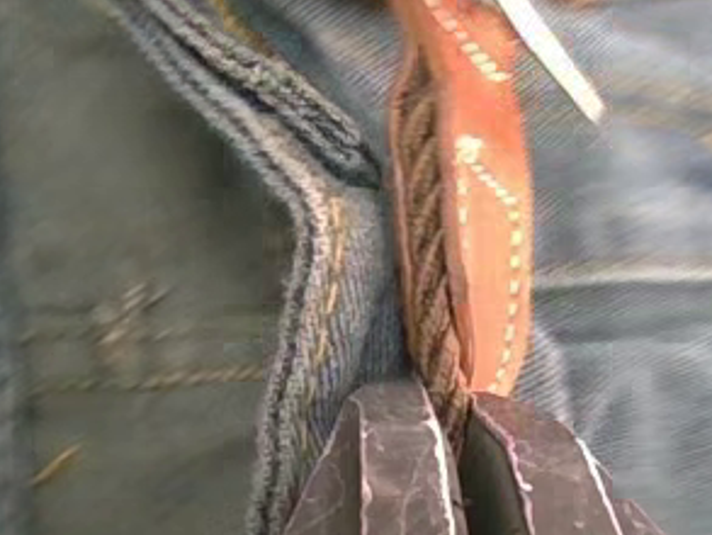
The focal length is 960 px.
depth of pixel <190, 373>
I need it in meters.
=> 0.137 meters
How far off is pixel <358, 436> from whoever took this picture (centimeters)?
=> 7.9 centimeters
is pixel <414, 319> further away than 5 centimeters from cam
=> yes
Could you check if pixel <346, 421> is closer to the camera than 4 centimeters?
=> no
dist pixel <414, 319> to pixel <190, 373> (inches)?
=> 1.8 inches
